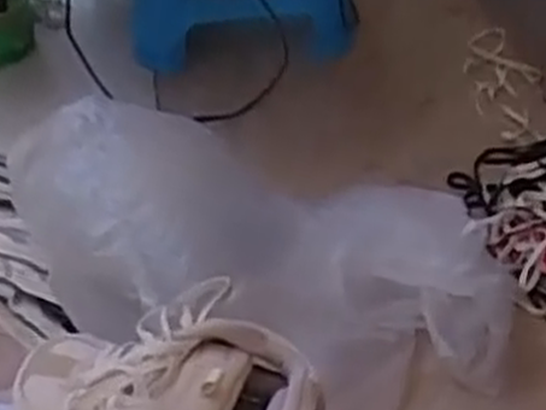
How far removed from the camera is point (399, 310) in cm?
99.2

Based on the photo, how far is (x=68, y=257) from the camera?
0.900 metres

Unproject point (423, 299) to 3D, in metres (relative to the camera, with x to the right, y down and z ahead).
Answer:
(0.155, 0.097, 0.969)

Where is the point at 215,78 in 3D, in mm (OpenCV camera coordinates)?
(-80, -187, 1448)

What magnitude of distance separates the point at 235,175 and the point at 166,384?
1.179 ft

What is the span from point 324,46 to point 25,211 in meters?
0.784

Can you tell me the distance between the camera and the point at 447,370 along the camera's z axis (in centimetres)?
95.8

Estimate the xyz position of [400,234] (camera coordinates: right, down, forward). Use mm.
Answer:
(132, 30, 971)

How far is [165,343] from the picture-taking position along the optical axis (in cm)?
60.8

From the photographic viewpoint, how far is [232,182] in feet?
3.042

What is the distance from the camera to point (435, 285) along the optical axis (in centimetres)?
94.6

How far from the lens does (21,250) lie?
98.5cm

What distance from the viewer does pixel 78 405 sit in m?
0.612

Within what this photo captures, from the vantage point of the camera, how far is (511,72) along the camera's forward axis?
1.468 m

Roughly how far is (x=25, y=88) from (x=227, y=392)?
40.20 inches
